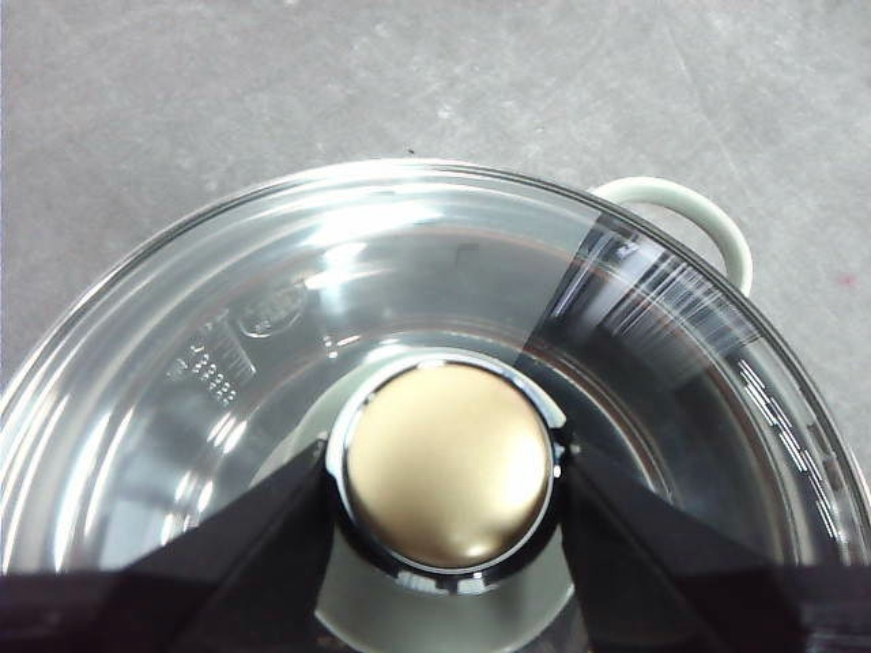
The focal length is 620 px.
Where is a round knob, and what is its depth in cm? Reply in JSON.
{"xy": [449, 445], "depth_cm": 10.5}
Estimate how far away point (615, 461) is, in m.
0.221
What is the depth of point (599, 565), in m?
0.098
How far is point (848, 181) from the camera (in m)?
0.406
